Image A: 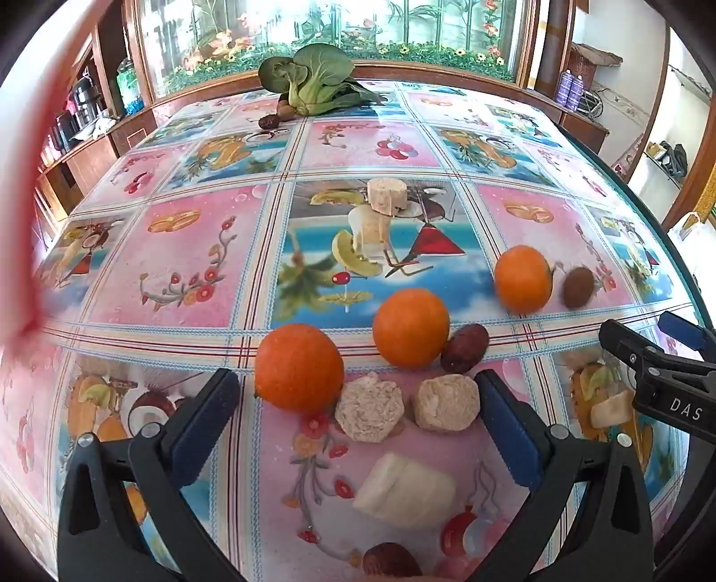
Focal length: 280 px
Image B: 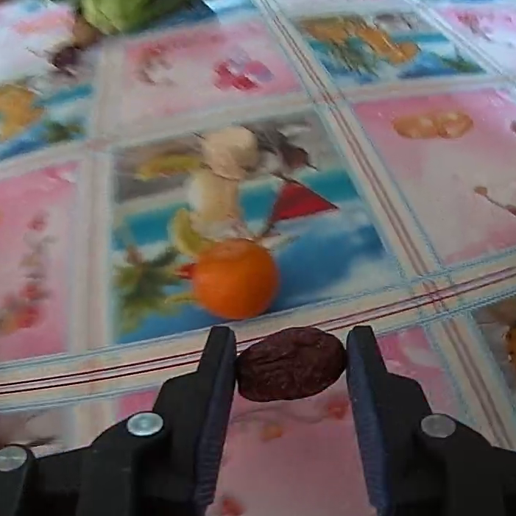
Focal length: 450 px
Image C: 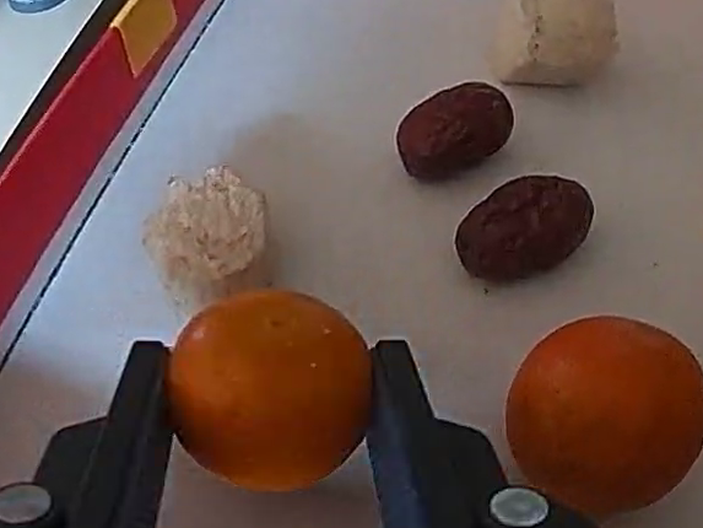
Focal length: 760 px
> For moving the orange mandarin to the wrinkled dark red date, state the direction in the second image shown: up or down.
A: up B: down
B
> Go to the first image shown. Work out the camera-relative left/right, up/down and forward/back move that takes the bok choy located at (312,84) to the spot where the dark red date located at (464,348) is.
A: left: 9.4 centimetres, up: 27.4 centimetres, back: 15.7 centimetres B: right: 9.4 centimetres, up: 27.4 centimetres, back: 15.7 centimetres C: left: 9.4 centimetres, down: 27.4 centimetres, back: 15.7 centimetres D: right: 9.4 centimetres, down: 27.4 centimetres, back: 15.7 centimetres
D
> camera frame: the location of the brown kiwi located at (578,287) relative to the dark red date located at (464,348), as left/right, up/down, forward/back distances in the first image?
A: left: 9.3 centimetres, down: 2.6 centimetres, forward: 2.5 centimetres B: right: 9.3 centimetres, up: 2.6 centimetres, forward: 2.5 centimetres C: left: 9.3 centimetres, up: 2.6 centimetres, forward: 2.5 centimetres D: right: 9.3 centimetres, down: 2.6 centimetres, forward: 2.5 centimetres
B
